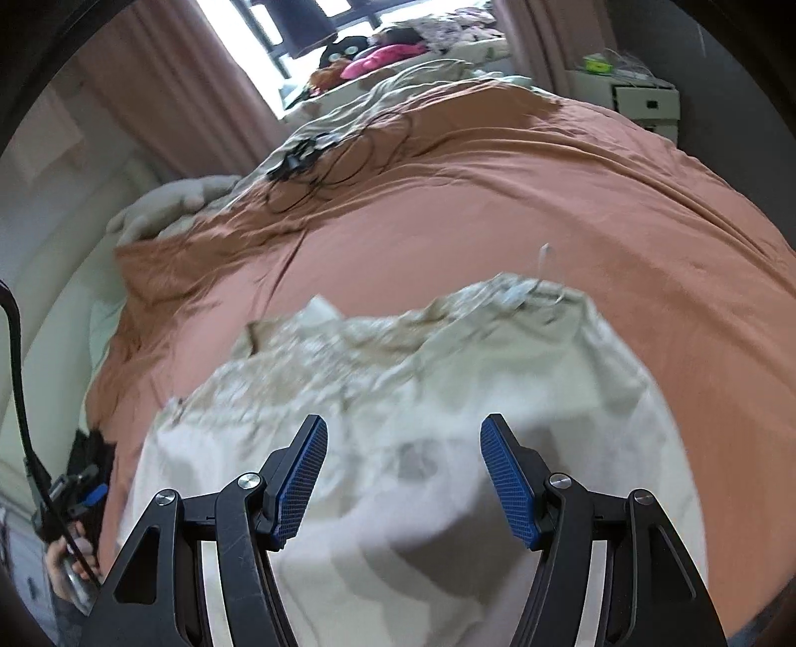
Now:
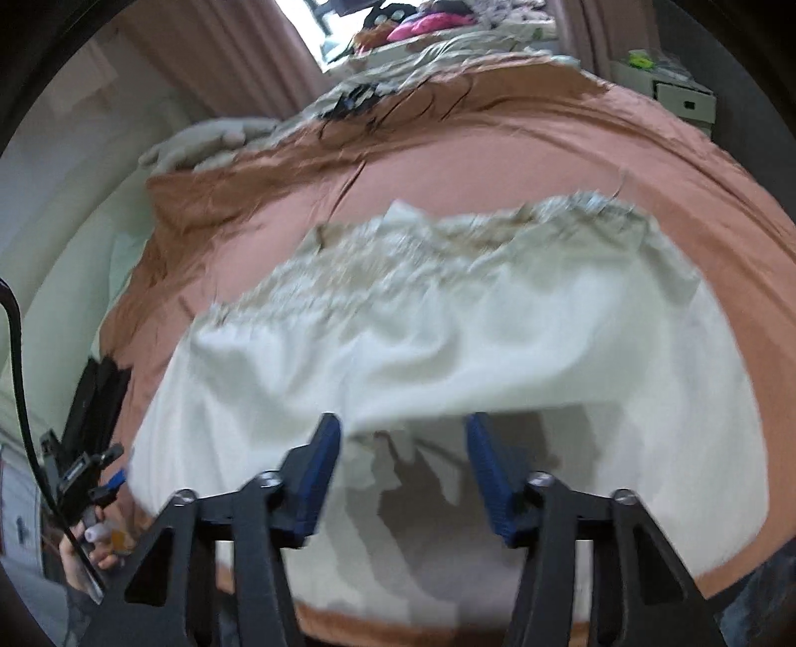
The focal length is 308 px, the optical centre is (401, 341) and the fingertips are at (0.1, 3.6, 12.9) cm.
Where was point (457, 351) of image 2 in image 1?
[359, 486]
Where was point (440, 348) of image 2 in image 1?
[340, 483]
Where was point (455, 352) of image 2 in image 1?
[357, 487]
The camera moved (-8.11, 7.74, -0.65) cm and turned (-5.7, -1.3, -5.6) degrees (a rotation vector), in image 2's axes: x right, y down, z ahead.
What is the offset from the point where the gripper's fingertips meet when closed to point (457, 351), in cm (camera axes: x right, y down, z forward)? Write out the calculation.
In image 1: (359, 486)
Lens distortion: small
Corrected for the turn = (359, 486) rotated by (5.7, 1.3, 5.6) degrees = (356, 446)
Parallax in x = 356 − 457 = -101 px
Pixels from centre = 356 − 401 = -45 px
Depth = (focal length × move right − pixels from centre × move ahead) ÷ parallax = (308 × (-8.11) − (-45) × (-0.65)) ÷ (-101) = (-2497.88 − 29.25) ÷ (-101) = -2527.13 ÷ (-101) = 25.0 cm
Right of the camera = (x − centre x) × depth ÷ focal length = (457 − 401) × 25.0 ÷ 308 = 4.5 cm
Down from the camera = (y − centre y) × depth ÷ focal length = (351 − 341) × 25.0 ÷ 308 = 0.8 cm
From the fingertips = (right, down, depth) − fingertips = (4.5, 0.8, 25.0) − (0.1, 3.6, 12.9) = (4.4, -2.8, 12.1) cm
Is that point where the fingertips would close? no
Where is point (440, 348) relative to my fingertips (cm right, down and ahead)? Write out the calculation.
In image 1: (340, 483)
Lens distortion: small
Corrected for the turn = (340, 483) rotated by (5.7, 1.3, 5.6) degrees = (338, 441)
Parallax in x = 338 − 440 = -102 px
Pixels from centre = 338 − 401 = -63 px
Depth = (focal length × move right − pixels from centre × move ahead) ÷ parallax = (308 × (-8.11) − (-63) × (-0.65)) ÷ (-102) = (-2497.88 − 40.95) ÷ (-102) = -2538.83 ÷ (-102) = 24.9 cm
Right of the camera = (x − centre x) × depth ÷ focal length = (440 − 401) × 24.9 ÷ 308 = 3.2 cm
Down from the camera = (y − centre y) × depth ÷ focal length = (348 − 341) × 24.9 ÷ 308 = 0.6 cm
From the fingertips = (right, down, depth) − fingertips = (3.2, 0.6, 24.9) − (0.1, 3.6, 12.9) = (3.1, -3.0, 12.0) cm
Is that point where the fingertips would close? no
